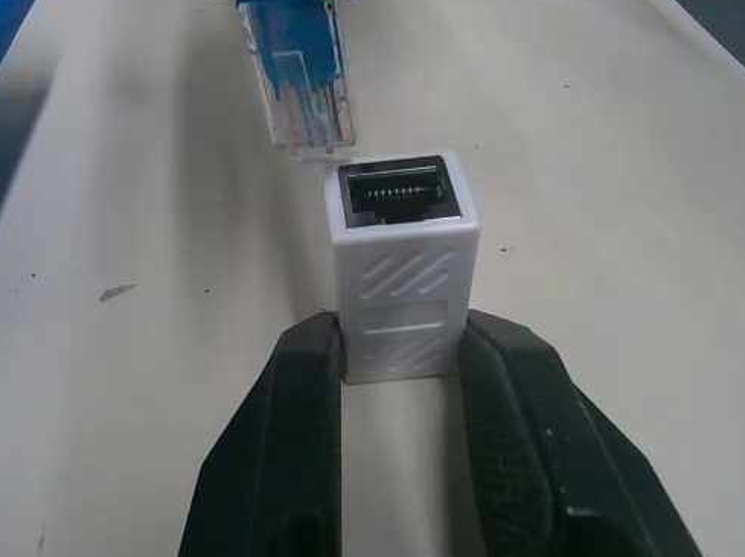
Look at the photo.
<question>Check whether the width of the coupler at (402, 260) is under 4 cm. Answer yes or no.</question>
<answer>Yes</answer>
